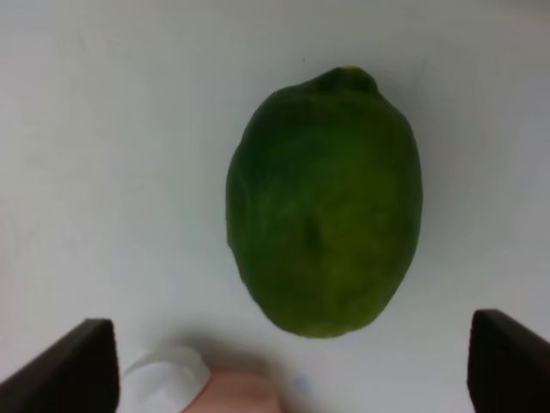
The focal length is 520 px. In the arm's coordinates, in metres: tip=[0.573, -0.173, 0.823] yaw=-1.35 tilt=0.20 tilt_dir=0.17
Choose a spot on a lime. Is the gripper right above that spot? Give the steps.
Lime: at (326, 201)
Where the gripper would land: (287, 279)
Error right in the picture ≈ 0.012 m
Error up in the picture ≈ 0.026 m
Picture right, in the arm's axes = (cos(yaw), sin(yaw)) = (cos(-1.35), sin(-1.35)) = (0.219, -0.976)
Picture up, in the arm's axes = (-sin(yaw), cos(yaw)) = (0.976, 0.219)
Move = error right × picture right + error up × picture up = 0.012 × (0.219, -0.976) + 0.026 × (0.976, 0.219) = (0.028, -0.006) m
New position = tip + move = (0.573, -0.173) + (0.028, -0.006) = (0.601, -0.179) m
Length of the move = √(0.028² + (-0.006)²) = 0.029 m
Lined up (within 0.02 m)? 0.029 ≥ 0.02, so no
